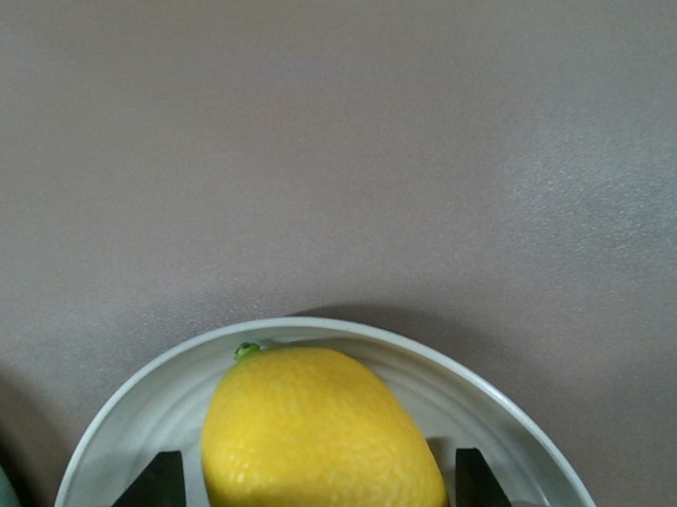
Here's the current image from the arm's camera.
The picture puts the lemon at a depth of 113 mm.
The left/right gap between the gripper fingers and the lemon measures 3 mm to the right.
